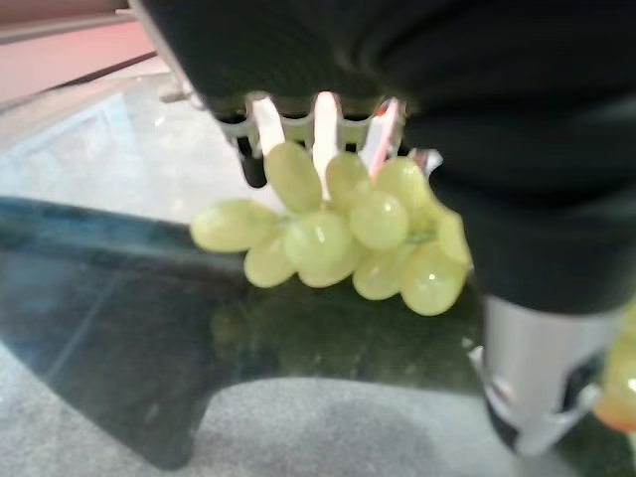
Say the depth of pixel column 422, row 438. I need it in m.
0.097
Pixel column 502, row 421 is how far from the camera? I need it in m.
0.071
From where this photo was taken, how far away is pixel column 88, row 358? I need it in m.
0.117
